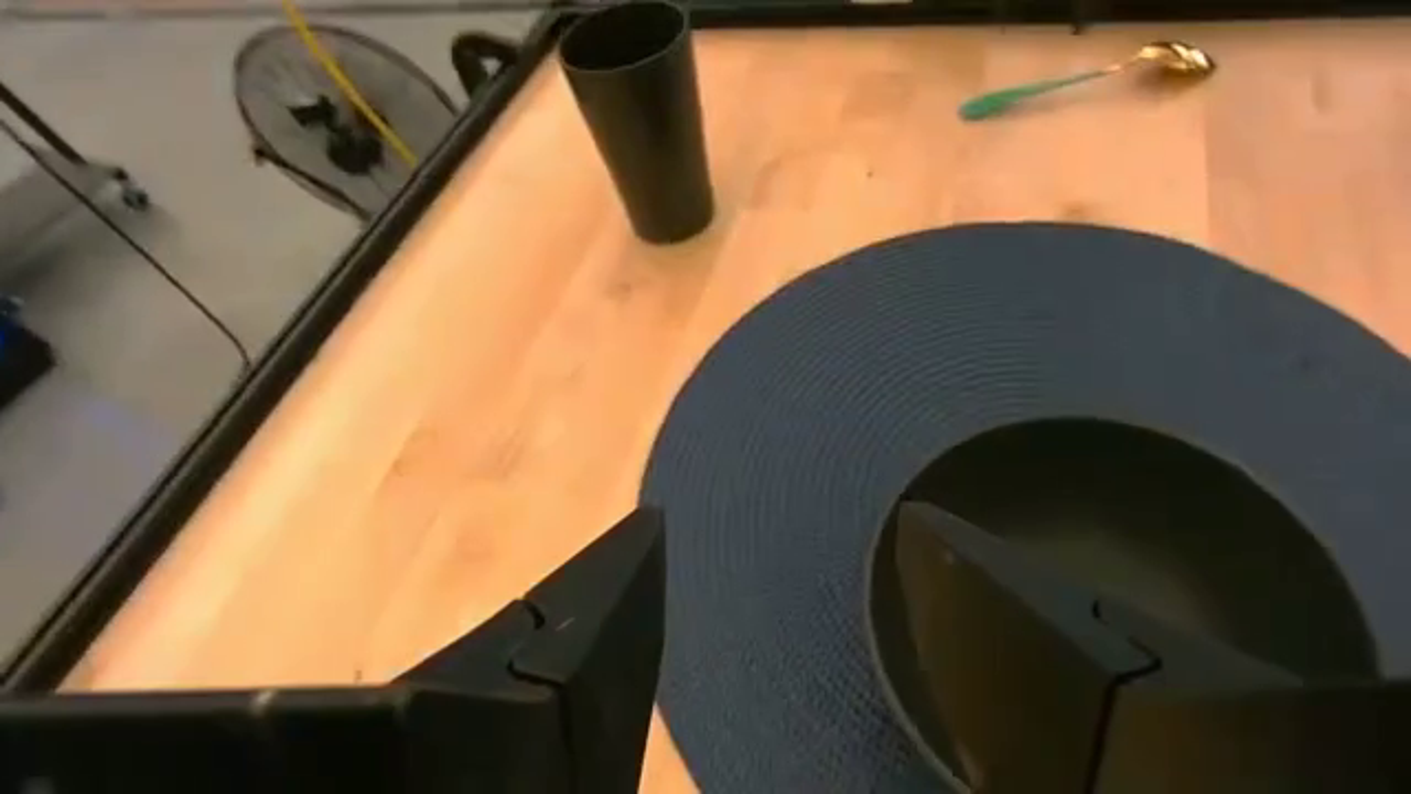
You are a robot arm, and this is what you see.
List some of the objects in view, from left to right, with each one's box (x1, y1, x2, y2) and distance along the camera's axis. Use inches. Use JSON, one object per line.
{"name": "black floor fan", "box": [234, 24, 516, 221], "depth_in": 66.5}
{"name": "black cup", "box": [560, 0, 714, 243], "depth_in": 14.9}
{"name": "dark blue round placemat", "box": [642, 223, 1411, 794], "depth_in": 14.5}
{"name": "black bowl", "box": [866, 419, 1378, 781], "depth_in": 10.7}
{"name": "gold spoon", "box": [959, 42, 1215, 121], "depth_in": 19.0}

